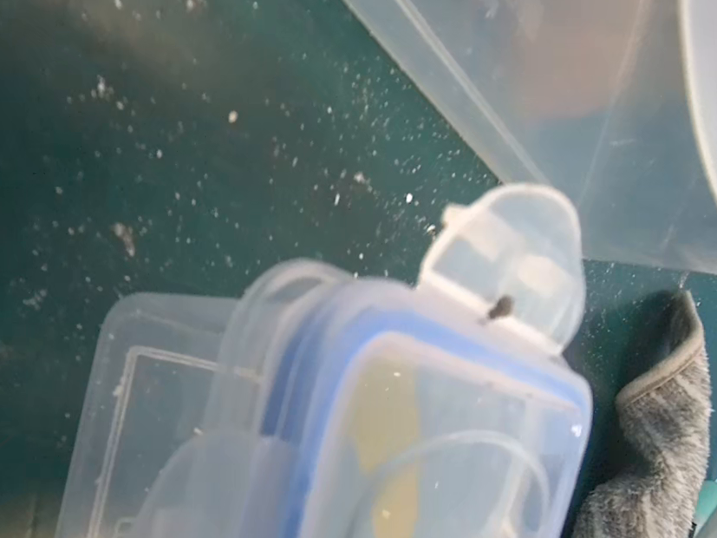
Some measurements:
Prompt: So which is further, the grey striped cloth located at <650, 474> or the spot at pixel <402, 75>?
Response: the grey striped cloth located at <650, 474>

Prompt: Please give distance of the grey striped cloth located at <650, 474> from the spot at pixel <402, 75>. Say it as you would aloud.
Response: twenty-three centimetres

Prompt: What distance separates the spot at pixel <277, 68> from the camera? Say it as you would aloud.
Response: twelve centimetres

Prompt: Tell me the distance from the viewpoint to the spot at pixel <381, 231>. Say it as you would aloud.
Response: fifteen centimetres

